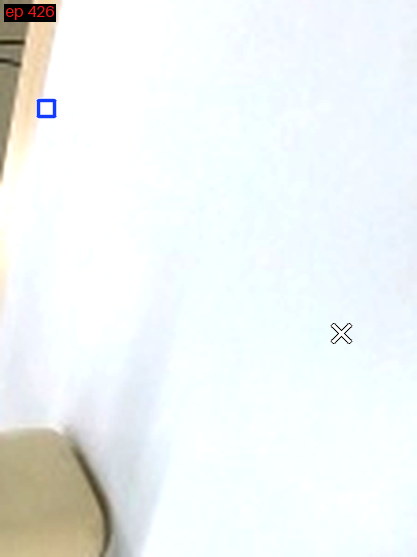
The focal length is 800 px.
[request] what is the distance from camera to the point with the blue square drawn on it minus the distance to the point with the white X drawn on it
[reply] The point with the blue square drawn on it is farther by 19.9 centimetres.
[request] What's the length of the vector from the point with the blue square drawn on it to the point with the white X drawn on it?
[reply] 25.8 centimetres
